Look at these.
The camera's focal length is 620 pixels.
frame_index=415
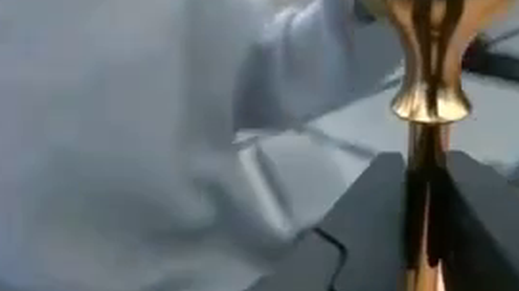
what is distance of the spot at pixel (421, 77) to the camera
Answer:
about 0.093 m
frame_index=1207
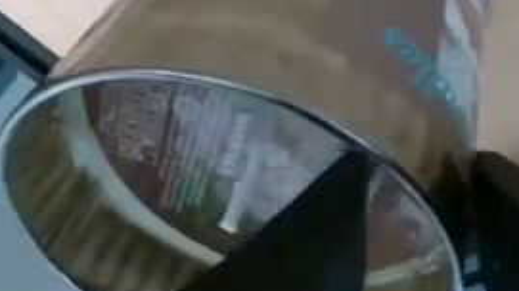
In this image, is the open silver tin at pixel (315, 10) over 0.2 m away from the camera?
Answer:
nope
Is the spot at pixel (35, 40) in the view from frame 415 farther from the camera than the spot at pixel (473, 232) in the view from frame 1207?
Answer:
yep
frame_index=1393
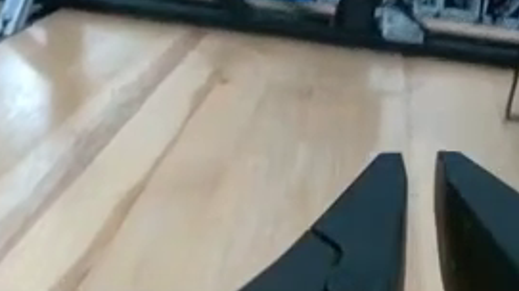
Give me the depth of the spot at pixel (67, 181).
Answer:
about 0.451 m
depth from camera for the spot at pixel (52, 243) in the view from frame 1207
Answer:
about 0.120 m
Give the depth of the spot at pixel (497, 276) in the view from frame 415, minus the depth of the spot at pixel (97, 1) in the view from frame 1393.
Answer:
-0.718 m
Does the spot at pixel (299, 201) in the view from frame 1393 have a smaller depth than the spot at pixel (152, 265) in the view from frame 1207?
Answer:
nope
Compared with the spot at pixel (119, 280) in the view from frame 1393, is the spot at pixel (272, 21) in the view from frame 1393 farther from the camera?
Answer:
yep
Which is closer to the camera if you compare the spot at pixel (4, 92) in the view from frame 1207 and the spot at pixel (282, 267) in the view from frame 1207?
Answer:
the spot at pixel (282, 267) in the view from frame 1207
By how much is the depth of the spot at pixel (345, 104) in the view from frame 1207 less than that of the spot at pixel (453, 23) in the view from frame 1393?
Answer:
0.736 m
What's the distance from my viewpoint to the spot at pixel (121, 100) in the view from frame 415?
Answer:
about 0.505 m
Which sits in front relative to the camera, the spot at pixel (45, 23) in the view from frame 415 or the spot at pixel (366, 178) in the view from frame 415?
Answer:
the spot at pixel (366, 178) in the view from frame 415
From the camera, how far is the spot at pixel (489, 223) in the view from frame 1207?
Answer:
about 0.090 m
